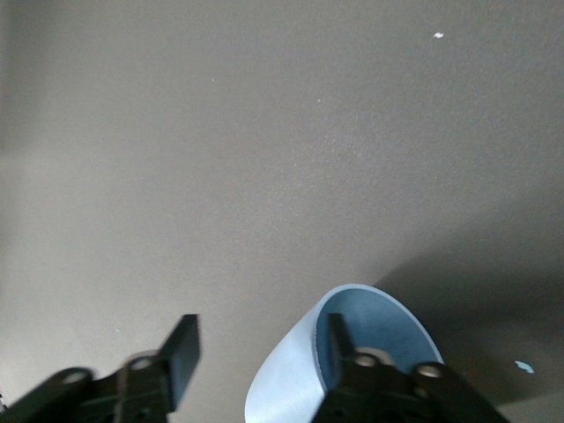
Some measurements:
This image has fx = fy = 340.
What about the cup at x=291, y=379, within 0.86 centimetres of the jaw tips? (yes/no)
No.
